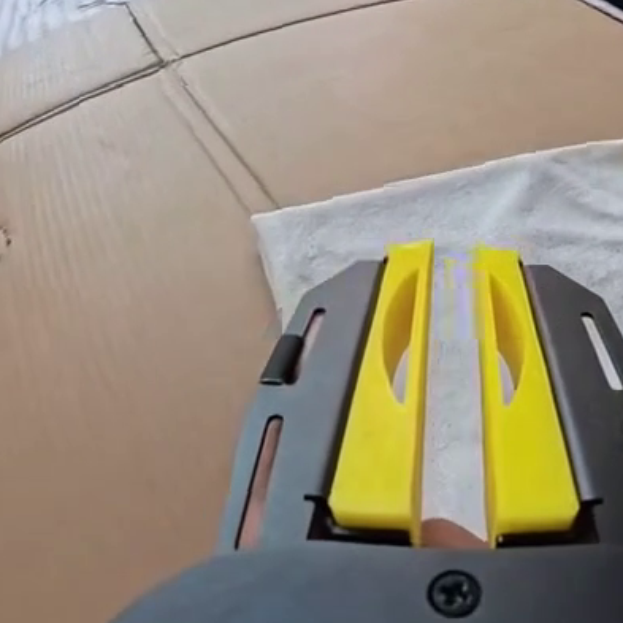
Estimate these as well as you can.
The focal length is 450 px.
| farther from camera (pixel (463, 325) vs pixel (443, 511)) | Pixel (463, 325) |
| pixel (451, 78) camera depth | 0.446 m |
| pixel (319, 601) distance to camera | 0.053 m |
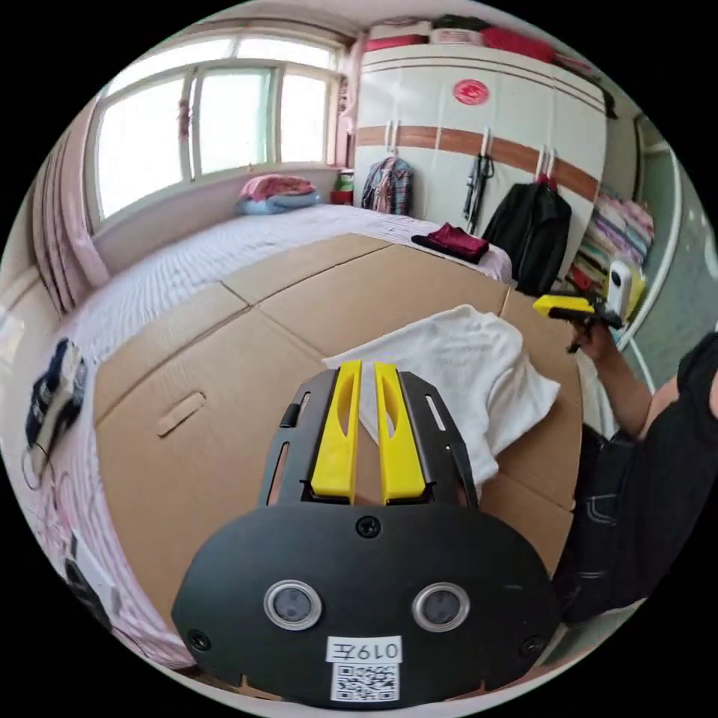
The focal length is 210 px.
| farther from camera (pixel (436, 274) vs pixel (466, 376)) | Pixel (436, 274) |
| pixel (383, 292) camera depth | 0.576 m |
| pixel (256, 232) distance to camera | 1.132 m |
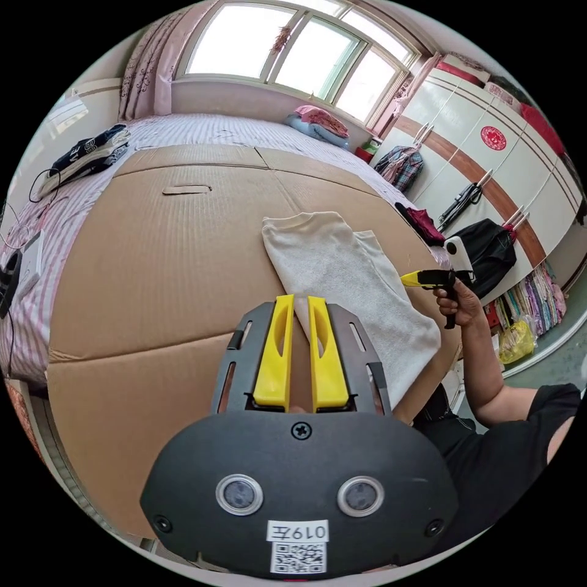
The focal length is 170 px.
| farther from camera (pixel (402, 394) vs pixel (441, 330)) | Pixel (441, 330) |
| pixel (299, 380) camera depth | 0.214 m |
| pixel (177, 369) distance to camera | 0.166 m |
